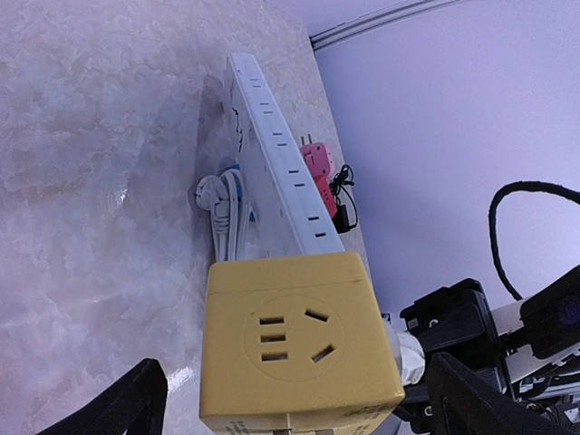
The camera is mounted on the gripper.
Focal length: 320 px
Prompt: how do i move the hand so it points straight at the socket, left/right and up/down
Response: Right by 0.1 cm and up by 1.8 cm

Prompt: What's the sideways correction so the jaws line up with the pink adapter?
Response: Right by 4.3 cm

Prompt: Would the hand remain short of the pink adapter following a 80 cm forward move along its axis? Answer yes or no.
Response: No

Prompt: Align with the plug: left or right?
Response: Right

